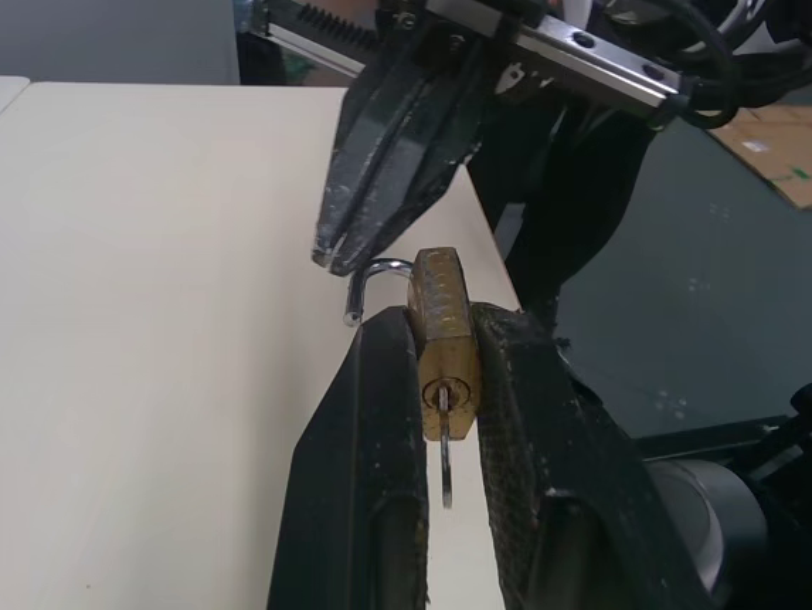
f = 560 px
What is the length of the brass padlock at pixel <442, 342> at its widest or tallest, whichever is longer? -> 3.3 cm
